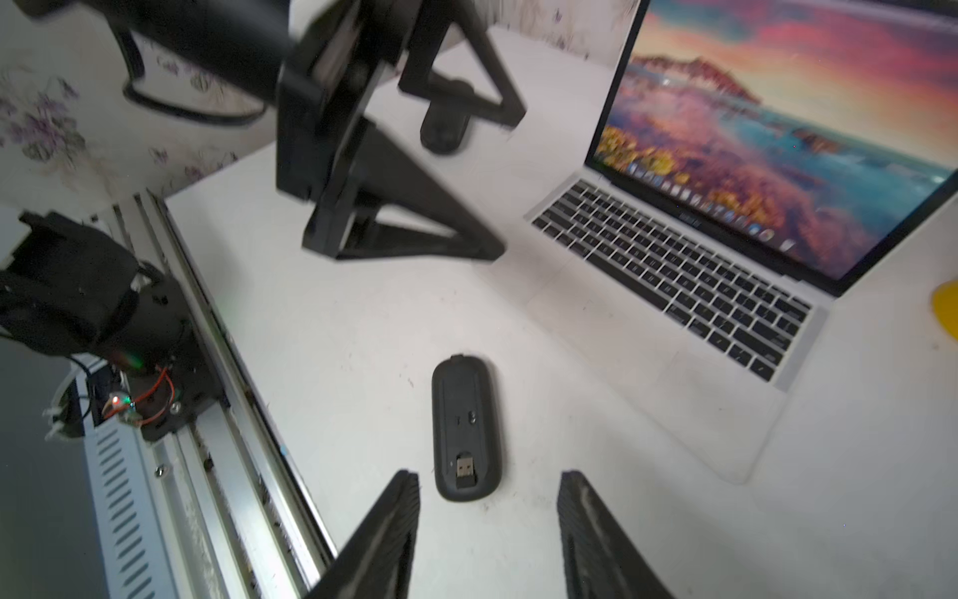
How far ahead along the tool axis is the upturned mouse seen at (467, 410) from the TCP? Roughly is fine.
6 inches
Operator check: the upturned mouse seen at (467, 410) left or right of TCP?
Left
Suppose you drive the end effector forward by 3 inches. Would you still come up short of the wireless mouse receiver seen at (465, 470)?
Yep
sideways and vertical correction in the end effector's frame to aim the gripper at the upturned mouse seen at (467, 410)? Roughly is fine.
1 inch left; 5 inches down
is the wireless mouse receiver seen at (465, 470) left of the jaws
Yep
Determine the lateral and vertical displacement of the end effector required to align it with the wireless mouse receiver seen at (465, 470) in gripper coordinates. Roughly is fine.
1 inch to the left and 5 inches down
